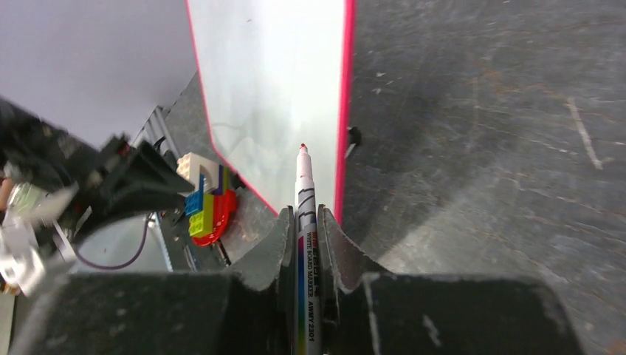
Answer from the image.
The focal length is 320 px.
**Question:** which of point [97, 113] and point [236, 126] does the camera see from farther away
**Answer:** Point [97, 113].

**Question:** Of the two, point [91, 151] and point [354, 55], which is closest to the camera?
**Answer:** Point [91, 151].

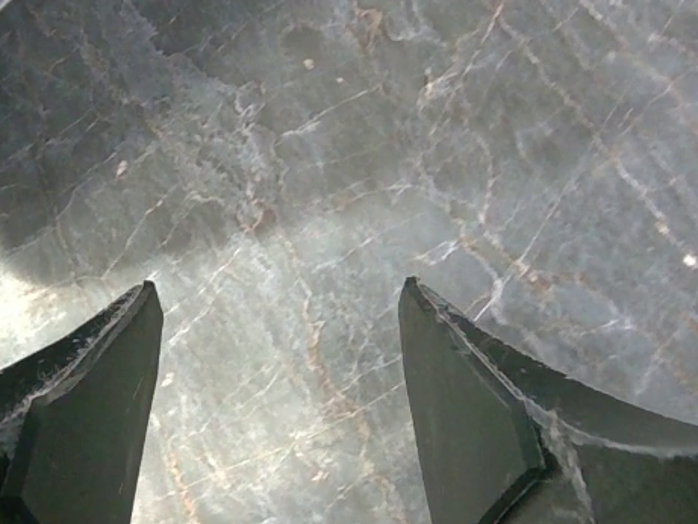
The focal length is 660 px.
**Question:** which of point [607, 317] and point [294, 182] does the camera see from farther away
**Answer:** Point [294, 182].

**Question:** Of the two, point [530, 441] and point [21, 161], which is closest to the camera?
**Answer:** Point [530, 441].

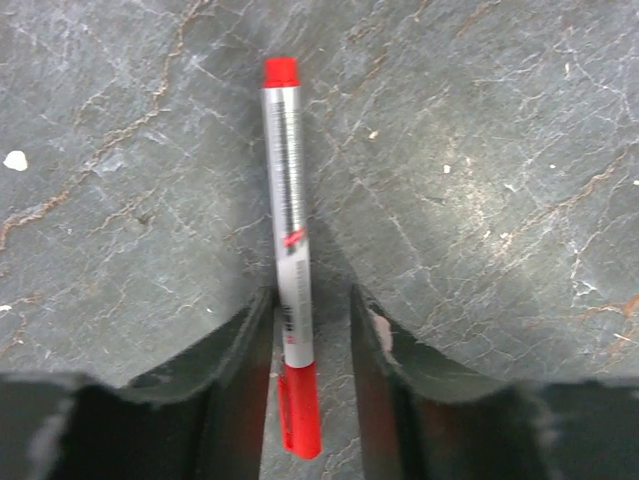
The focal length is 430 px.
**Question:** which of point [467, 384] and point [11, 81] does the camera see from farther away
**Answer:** Point [11, 81].

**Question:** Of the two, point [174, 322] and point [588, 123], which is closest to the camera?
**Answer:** Point [588, 123].

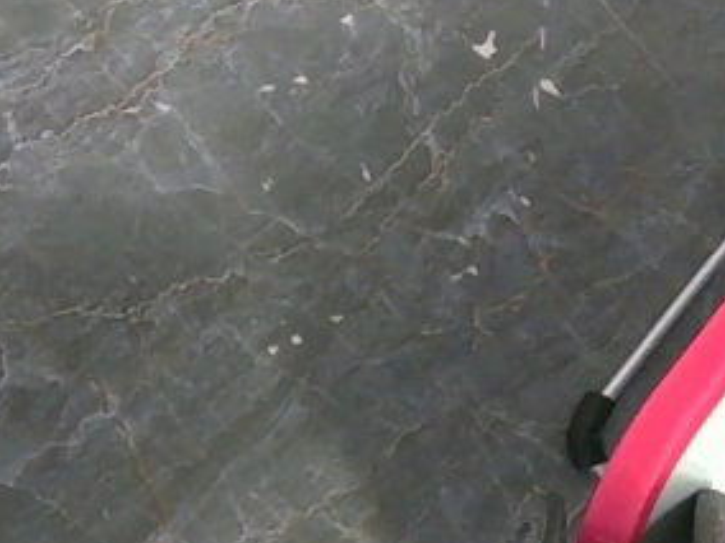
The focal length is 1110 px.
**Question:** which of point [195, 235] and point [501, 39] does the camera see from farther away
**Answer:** Point [501, 39].

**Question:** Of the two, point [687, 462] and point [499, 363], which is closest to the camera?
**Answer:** Point [687, 462].

